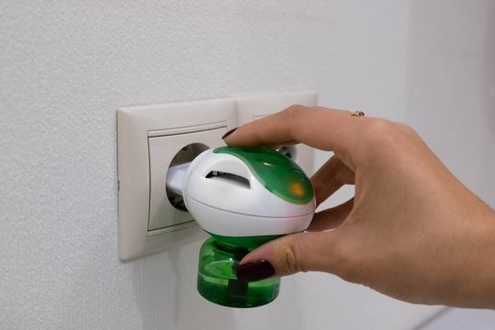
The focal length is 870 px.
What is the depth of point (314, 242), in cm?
46.3
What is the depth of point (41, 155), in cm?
44.4
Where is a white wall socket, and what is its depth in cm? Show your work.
Location: (159, 150)
Edges: (119, 215), (312, 91)
Size in the image = √((312 − 119)² + (215 − 91)²) = 229 px
Real size ≈ 13.0 cm
Distance = focal length × real size ÷ size in the image = 870 × 13.0 ÷ 229 = 49.4 cm
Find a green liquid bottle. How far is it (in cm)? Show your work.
Location: (226, 278)
Edges: (199, 255), (266, 303)
Size in the image = √((266 − 199)² + (303 − 255)²) = 82 px
Real size ≈ 4.7 cm
Distance = focal length × real size ÷ size in the image = 870 × 4.7 ÷ 82 = 49.9 cm
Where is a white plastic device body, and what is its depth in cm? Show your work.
Location: (235, 199)
Edges: (168, 171), (307, 227)
Size in the image = √((307 − 168)² + (227 − 171)²) = 150 px
Real size ≈ 8.0 cm
Distance = focal length × real size ÷ size in the image = 870 × 8.0 ÷ 150 = 46.4 cm
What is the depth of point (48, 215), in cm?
45.3
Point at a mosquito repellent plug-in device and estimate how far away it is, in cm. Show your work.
Location: (241, 214)
Edges: (230, 305), (250, 149)
Size in the image = √((250 − 230)² + (305 − 149)²) = 157 px
Real size ≈ 8.5 cm
Distance = focal length × real size ÷ size in the image = 870 × 8.5 ÷ 157 = 47.1 cm
